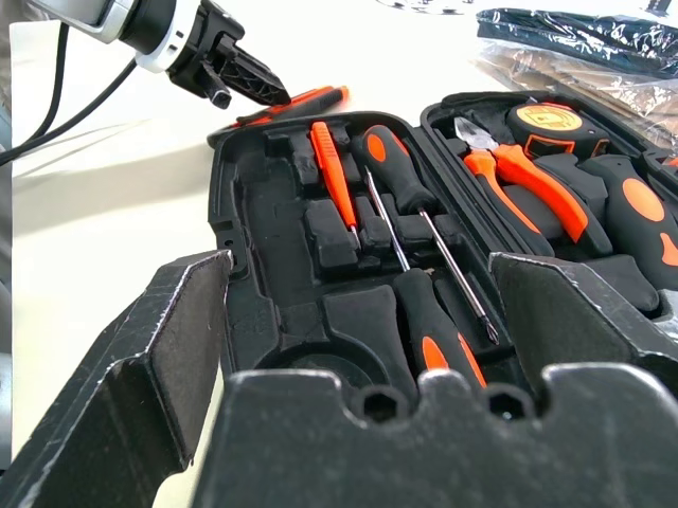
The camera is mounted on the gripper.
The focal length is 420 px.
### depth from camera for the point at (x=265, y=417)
1.9 inches

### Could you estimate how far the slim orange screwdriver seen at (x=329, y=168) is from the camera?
10.6 inches

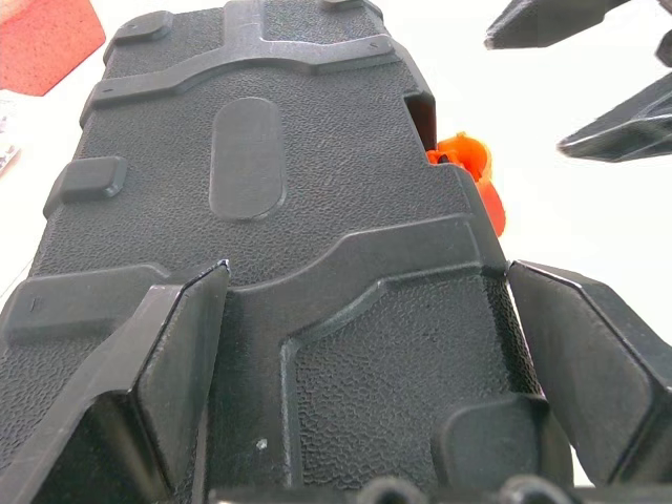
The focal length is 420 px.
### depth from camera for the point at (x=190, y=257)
4.5 inches

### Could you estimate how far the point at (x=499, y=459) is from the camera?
3.1 inches

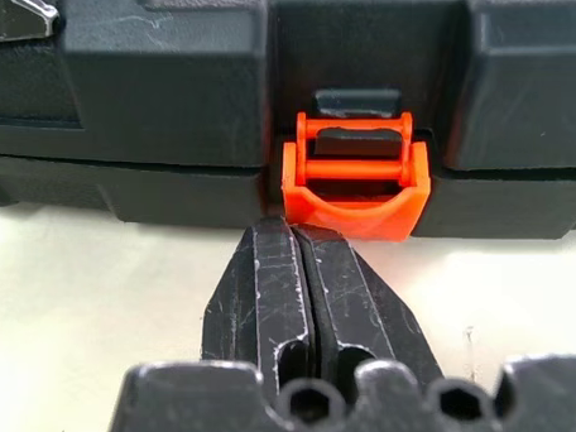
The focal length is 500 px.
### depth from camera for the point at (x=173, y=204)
4.6 inches

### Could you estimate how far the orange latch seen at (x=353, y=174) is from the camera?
4.0 inches

